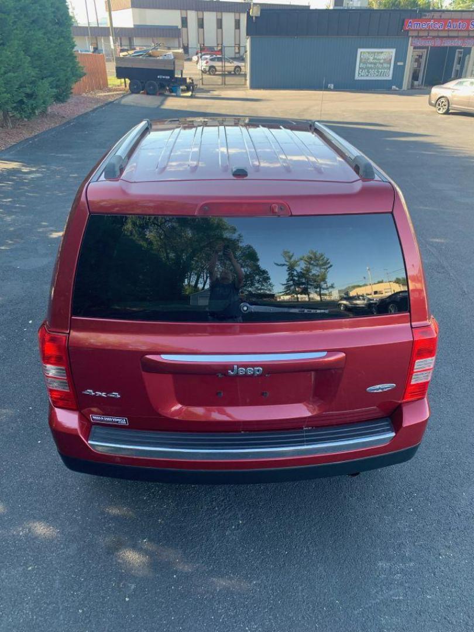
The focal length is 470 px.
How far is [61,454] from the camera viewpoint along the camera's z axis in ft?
8.64

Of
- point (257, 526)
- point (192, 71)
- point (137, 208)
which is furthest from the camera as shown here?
point (192, 71)

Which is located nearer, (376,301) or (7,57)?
(376,301)

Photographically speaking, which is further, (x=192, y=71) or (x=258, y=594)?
(x=192, y=71)

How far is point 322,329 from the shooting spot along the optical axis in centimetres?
230

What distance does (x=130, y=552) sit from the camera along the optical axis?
276 centimetres

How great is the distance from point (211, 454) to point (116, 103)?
2559 centimetres

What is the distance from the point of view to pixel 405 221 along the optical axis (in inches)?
92.0

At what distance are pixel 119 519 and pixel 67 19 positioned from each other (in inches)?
845

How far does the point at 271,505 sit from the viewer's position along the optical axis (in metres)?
3.08

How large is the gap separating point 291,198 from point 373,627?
7.18ft

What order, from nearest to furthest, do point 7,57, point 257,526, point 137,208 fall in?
1. point 137,208
2. point 257,526
3. point 7,57

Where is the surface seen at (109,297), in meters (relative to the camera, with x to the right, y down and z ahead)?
(-0.62, -0.09, 2.29)

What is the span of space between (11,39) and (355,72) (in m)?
25.8

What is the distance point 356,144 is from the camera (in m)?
14.9

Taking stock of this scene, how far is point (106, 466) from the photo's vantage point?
8.35ft

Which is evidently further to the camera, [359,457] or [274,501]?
[274,501]

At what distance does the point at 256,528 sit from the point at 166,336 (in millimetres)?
1465

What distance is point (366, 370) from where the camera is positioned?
238 cm

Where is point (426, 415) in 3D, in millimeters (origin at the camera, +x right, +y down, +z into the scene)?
(1056, 554, 2619)

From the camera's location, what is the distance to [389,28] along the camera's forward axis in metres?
31.3

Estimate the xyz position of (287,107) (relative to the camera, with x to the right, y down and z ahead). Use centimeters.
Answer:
(254, -1047, 2356)

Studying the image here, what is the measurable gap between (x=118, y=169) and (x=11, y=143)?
13.8 metres
